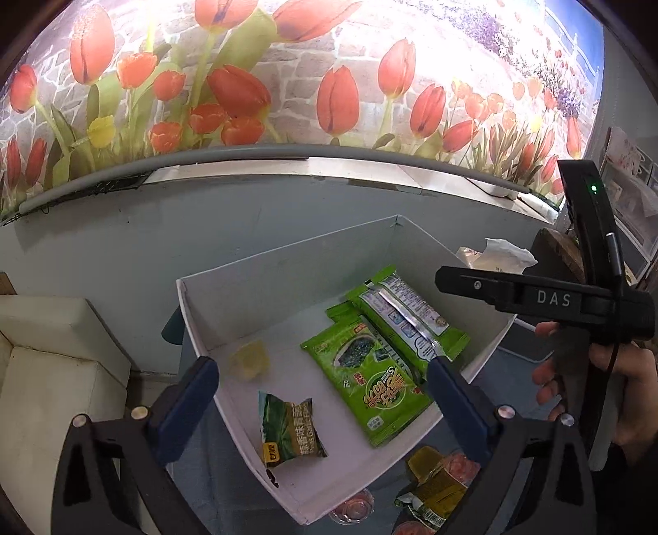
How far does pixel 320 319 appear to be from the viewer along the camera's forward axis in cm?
32.6

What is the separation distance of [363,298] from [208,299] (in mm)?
179

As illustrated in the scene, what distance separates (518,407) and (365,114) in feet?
1.56

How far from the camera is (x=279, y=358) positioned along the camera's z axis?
280mm

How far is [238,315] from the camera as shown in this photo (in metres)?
0.26

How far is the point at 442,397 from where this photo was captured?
3.52 inches

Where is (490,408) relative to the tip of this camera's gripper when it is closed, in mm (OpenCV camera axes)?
(58, 8, -64)

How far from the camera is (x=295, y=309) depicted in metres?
0.32

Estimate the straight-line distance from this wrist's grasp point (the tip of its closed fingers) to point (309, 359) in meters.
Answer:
0.16

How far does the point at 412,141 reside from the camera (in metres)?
0.33

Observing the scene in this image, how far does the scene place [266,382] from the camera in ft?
0.84

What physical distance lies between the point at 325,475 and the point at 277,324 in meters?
0.19

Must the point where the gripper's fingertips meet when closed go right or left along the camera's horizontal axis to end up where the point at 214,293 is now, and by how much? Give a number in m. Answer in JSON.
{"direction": "left", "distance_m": 0.103}

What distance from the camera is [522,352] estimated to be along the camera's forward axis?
31.3 centimetres

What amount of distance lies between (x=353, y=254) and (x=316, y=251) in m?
0.06

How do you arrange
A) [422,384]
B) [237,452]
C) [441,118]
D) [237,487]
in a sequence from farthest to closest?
[441,118], [422,384], [237,452], [237,487]

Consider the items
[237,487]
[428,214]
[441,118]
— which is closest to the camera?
[237,487]

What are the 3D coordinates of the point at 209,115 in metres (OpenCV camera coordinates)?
(-0.144, -0.211, 0.240)

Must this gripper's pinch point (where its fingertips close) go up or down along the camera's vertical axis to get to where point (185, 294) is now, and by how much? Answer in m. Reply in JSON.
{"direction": "up", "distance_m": 0.026}

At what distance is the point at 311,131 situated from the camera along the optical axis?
295 mm

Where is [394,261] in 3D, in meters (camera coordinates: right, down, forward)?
(0.102, -0.034, 0.361)

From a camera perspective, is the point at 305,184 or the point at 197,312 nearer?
the point at 197,312

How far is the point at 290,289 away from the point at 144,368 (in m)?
0.77

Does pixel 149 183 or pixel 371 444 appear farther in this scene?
pixel 149 183

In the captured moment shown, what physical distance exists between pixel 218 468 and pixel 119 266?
0.44 meters

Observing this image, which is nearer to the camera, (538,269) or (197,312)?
(197,312)

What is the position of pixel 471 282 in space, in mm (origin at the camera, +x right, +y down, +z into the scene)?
(91, -1, 138)
